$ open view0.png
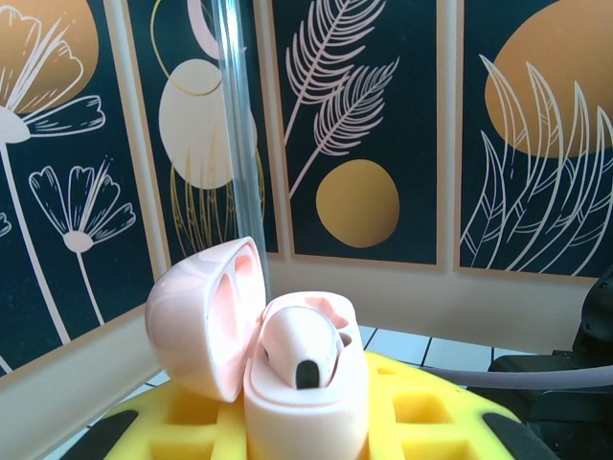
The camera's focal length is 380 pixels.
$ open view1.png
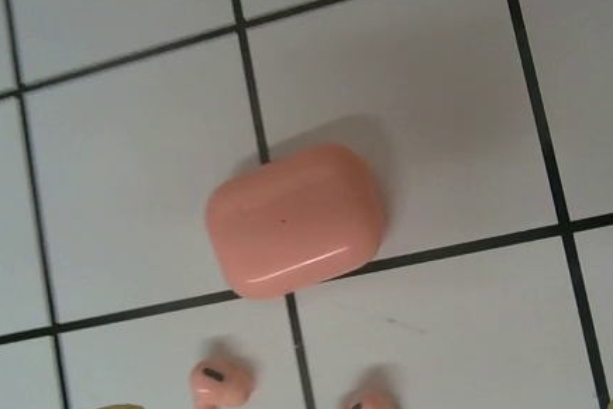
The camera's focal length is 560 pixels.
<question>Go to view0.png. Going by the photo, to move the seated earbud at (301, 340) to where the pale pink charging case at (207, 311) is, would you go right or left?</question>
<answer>left</answer>
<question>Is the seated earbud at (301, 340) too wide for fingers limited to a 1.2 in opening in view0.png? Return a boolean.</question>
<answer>false</answer>
